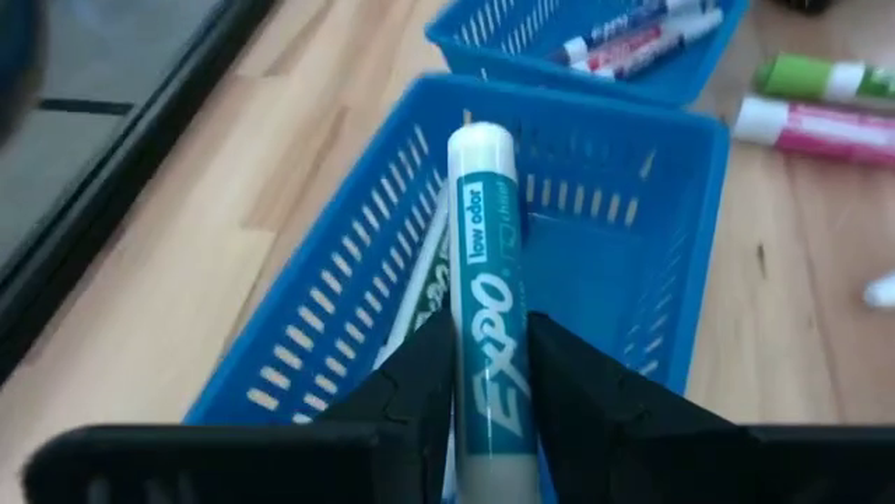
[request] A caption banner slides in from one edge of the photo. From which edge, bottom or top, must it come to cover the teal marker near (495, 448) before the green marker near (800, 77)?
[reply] bottom
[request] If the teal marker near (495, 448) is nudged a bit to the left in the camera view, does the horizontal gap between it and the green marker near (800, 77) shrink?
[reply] no
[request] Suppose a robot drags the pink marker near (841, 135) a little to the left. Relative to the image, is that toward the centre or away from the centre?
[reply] toward the centre
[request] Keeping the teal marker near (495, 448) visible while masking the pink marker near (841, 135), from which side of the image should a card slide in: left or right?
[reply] right
